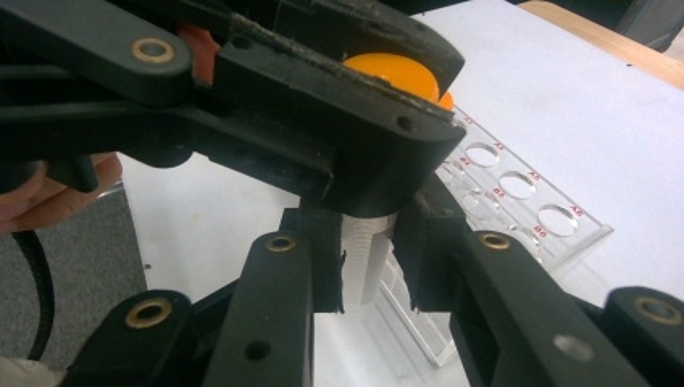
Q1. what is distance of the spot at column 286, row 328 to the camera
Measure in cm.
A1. 5.6 cm.

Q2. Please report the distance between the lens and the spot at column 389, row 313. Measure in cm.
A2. 20.0 cm.

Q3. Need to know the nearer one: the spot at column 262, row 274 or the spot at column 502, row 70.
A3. The spot at column 262, row 274.

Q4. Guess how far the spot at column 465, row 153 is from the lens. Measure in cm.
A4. 18.4 cm.

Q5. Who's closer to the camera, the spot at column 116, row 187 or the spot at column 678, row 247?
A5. The spot at column 678, row 247.

